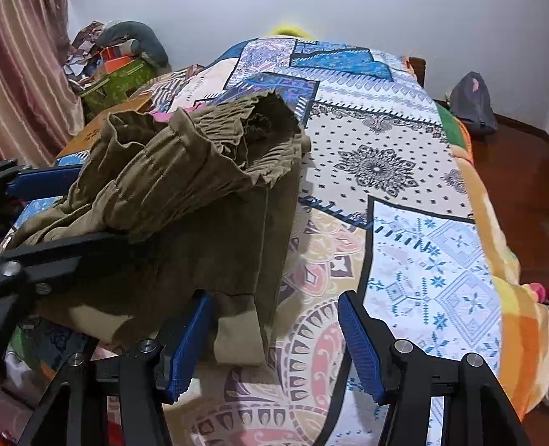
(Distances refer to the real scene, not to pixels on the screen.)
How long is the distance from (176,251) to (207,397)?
7.8 centimetres

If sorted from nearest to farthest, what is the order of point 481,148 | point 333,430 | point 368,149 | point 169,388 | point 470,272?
point 169,388, point 333,430, point 470,272, point 368,149, point 481,148

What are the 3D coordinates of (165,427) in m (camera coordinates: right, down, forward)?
(-0.028, 0.052, 0.046)

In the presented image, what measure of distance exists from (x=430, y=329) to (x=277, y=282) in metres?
0.12

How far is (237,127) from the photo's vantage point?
0.14 m

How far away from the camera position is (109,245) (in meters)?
0.08

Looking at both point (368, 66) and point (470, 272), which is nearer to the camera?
point (470, 272)

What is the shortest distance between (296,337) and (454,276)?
0.476 feet

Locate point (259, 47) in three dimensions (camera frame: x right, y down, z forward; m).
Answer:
(-0.048, -0.572, 0.697)

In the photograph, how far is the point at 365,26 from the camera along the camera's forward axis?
1138mm

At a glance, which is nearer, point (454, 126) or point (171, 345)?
point (171, 345)

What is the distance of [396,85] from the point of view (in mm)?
402

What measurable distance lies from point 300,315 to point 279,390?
4.8 cm

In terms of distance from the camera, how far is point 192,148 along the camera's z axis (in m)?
0.07

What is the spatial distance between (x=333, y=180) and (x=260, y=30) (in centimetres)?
157.7

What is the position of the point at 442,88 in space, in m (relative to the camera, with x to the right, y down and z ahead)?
(1.124, -0.922, 1.281)

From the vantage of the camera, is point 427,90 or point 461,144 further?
point 427,90

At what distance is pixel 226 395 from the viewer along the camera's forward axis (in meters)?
0.11

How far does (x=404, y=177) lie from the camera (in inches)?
11.13

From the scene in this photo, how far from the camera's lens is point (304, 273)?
0.17 metres

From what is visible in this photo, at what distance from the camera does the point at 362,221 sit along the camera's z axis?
22.0cm

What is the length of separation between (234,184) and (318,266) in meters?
0.10

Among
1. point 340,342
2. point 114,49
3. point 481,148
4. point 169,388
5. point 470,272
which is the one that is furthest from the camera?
point 114,49
